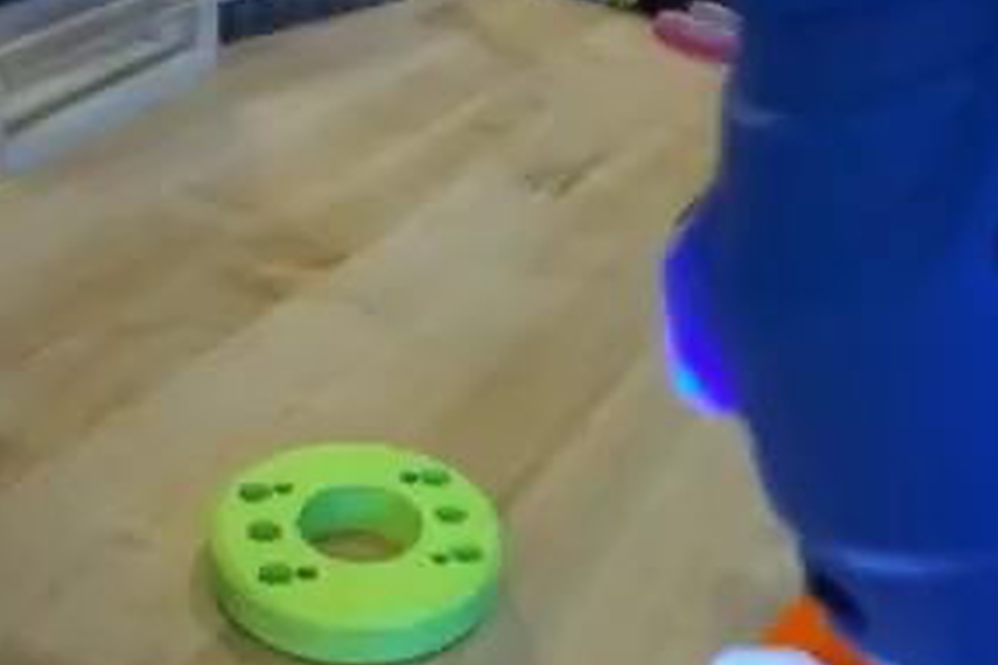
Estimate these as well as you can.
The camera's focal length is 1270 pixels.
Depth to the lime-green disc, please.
I'd say 413 mm.

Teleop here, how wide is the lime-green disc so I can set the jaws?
I'd estimate 84 mm.

